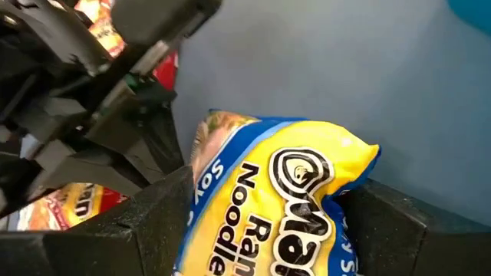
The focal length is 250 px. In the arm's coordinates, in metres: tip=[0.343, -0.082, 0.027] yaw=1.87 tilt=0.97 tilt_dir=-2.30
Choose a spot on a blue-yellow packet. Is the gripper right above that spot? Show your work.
Blue-yellow packet: at (284, 200)
Spot straight below the gripper: (269, 179)
Gap right in the picture ≈ 0.015 m
Gap up in the picture ≈ -0.012 m
Picture right, in the arm's axes = (cos(yaw), sin(yaw)) = (cos(1.87), sin(1.87)) = (-0.295, 0.956)
Picture up, in the arm's axes = (-sin(yaw), cos(yaw)) = (-0.956, -0.295)
Move = gap right × picture right + gap up × picture up = 0.015 × (-0.295, 0.956) + (-0.012) × (-0.956, -0.295) = (0.007, 0.018) m
Target = tip + move = (0.343, -0.082) + (0.007, 0.018) = (0.350, -0.064) m
Distance to move = √(0.007² + 0.018²) = 0.019 m
Lined up (within 0.02 m)? 0.019 < 0.02, so yes
